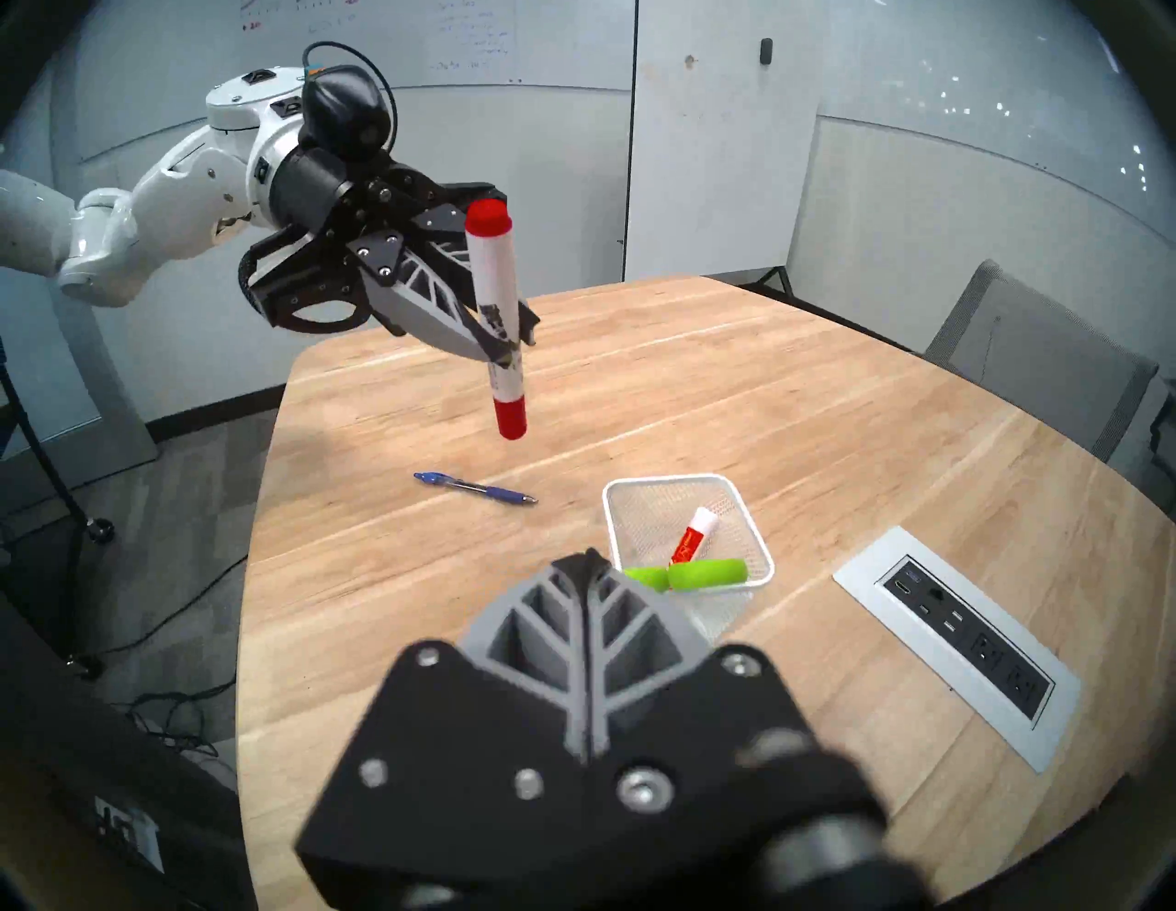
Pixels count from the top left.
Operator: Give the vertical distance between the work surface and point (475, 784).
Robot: ~261 millimetres
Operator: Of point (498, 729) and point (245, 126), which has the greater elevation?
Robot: point (245, 126)
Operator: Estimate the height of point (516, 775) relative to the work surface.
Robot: ~260 millimetres
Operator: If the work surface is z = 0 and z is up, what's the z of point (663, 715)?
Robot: ~258 millimetres
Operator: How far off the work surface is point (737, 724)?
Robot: ~259 millimetres
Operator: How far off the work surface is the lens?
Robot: ~326 millimetres
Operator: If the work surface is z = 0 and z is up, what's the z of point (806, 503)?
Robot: ~0 millimetres
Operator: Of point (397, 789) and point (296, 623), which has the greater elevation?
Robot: point (397, 789)
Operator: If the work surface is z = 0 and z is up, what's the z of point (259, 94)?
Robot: ~359 millimetres
